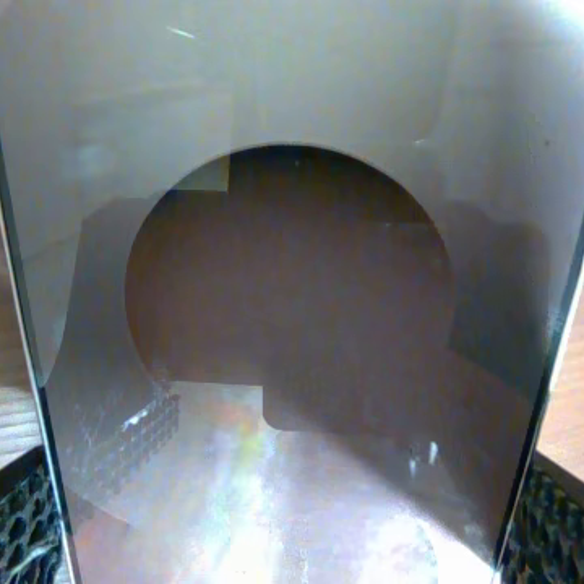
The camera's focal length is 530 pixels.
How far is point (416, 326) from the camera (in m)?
0.07
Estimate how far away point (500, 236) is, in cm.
6.8
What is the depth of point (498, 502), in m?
0.09
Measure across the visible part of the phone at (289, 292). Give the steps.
Actual size ≈ 7.7 cm
Edge pixels: (15, 292), (578, 292)
Apparent size = 578 - 15 = 563 px
